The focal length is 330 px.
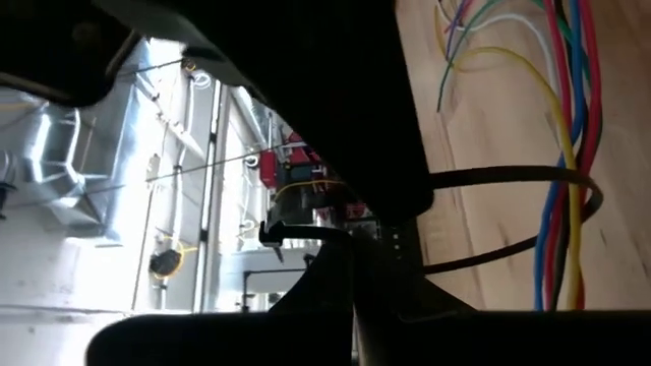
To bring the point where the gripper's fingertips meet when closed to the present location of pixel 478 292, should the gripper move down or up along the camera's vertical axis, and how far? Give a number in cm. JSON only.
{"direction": "down", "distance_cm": 5.7}

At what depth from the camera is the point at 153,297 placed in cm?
287.7

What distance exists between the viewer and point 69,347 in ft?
6.94

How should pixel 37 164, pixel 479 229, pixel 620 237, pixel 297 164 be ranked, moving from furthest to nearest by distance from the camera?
pixel 297 164, pixel 37 164, pixel 479 229, pixel 620 237

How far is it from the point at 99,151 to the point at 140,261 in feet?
3.17

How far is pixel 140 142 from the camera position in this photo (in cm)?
291.9

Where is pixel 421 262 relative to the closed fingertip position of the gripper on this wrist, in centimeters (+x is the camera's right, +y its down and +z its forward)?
(10.3, 7.4, 28.9)

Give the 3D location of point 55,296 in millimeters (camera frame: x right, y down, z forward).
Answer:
(-1802, 729, 2151)

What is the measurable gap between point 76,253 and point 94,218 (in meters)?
0.28

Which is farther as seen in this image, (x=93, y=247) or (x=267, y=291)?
(x=267, y=291)

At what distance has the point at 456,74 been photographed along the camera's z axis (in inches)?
9.73

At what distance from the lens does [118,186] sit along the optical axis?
2661 mm

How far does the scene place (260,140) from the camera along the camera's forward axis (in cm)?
403.9

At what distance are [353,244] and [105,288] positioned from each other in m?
3.03

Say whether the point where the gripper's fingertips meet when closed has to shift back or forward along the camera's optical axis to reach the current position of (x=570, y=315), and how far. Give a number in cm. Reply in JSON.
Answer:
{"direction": "back", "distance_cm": 7.4}

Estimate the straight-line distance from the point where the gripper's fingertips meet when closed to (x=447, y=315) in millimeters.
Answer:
65

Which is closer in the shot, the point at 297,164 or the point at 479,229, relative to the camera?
the point at 479,229

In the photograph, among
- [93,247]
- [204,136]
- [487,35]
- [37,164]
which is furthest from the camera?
[204,136]

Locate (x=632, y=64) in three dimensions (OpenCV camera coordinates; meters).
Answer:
(0.096, -0.038, 0.103)

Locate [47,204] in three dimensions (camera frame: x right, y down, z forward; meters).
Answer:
(-1.874, 0.125, 2.171)

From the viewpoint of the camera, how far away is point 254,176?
385.2 cm

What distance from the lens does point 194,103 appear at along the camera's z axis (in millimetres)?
3595

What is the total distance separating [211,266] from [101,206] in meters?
1.24

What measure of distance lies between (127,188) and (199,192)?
84.1cm

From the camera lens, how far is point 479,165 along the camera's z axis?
0.22 m

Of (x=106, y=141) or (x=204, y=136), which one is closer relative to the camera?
(x=106, y=141)

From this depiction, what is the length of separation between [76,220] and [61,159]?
0.47 meters
